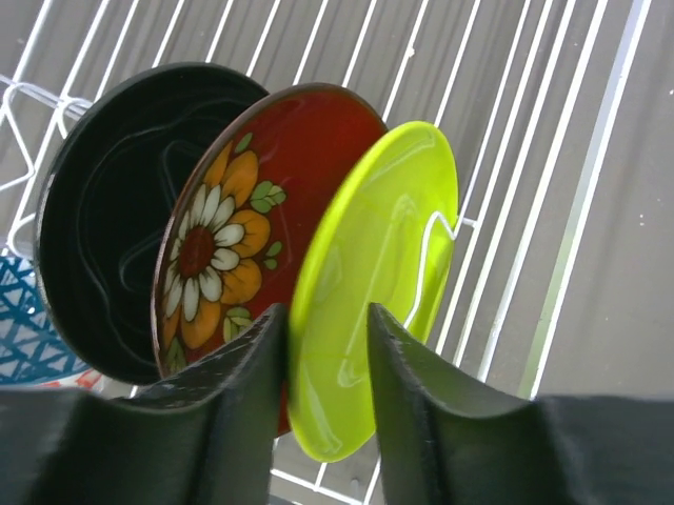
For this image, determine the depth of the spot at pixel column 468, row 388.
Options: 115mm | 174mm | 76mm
76mm
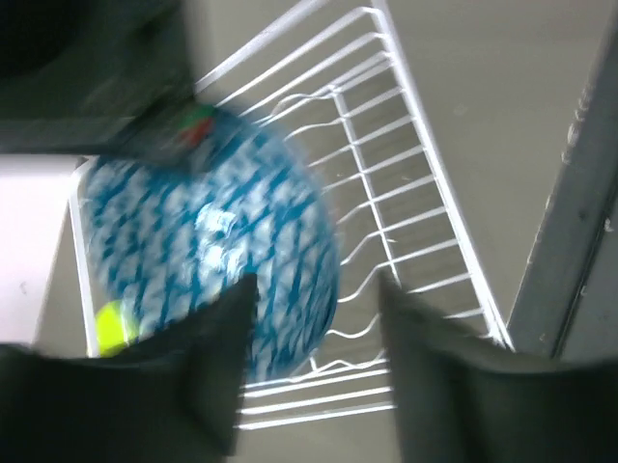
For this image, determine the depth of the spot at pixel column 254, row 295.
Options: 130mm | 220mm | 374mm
130mm
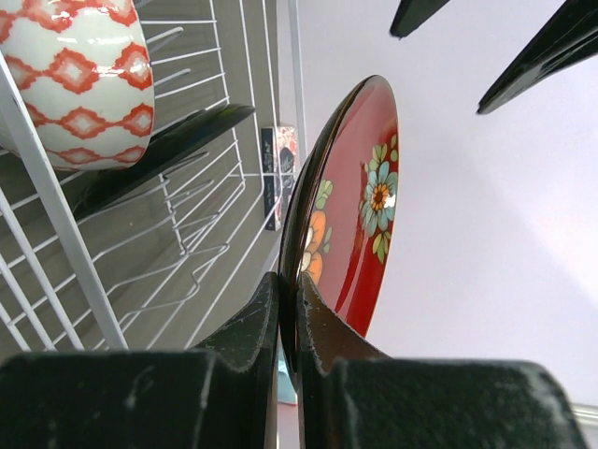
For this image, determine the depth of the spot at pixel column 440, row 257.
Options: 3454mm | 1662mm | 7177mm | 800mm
800mm
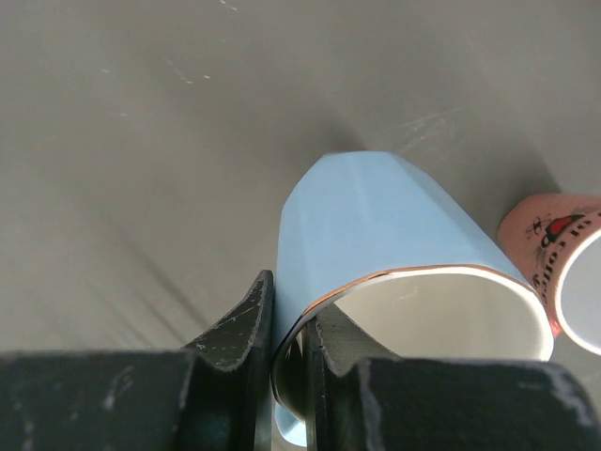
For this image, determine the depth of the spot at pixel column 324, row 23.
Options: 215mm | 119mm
215mm
